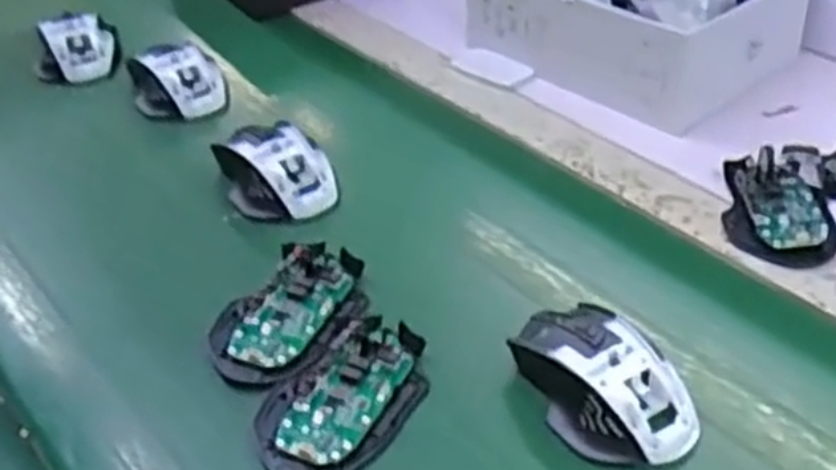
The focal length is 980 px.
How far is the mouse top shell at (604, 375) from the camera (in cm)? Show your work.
Edges: (578, 302), (668, 466)
True size ≈ 10.2 cm
Size in pixels = √((668 - 578)² + (466 - 302)²) = 187 px
Depth = focal length · true size / size in pixels = 980 · 10.2 / 187 = 53.5 cm
